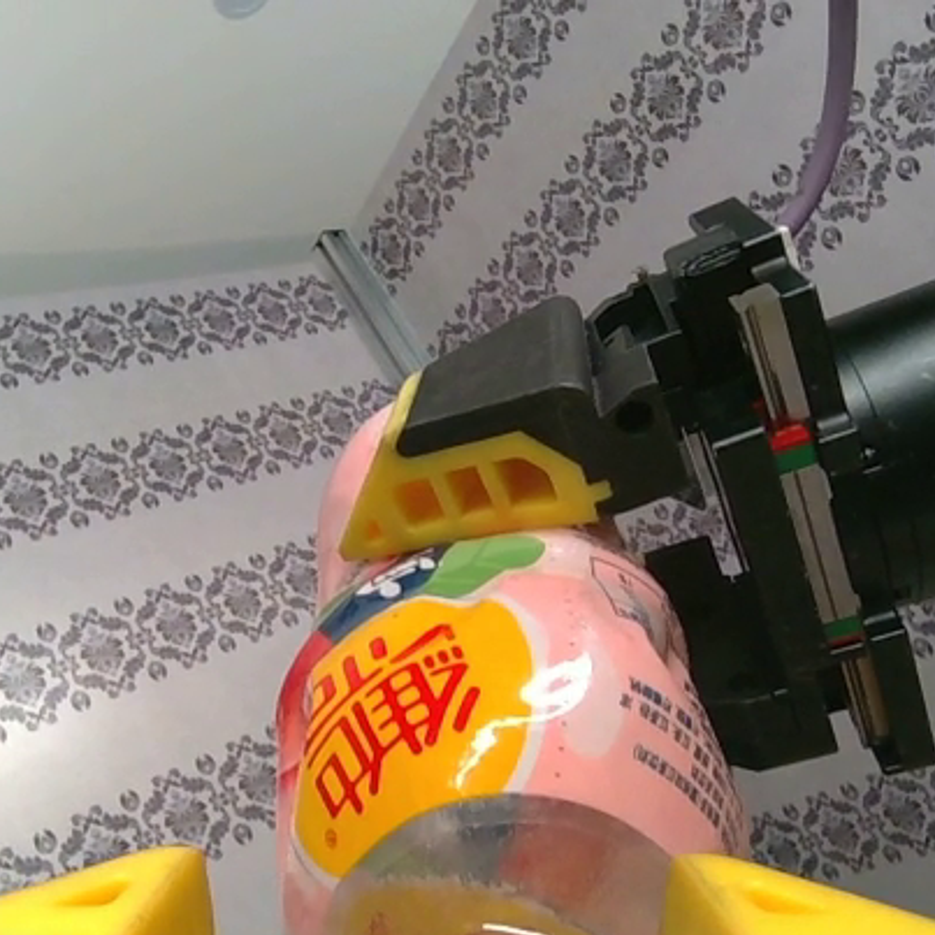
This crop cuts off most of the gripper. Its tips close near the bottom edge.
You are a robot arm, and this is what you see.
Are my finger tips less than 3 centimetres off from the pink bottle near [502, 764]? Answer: Yes.
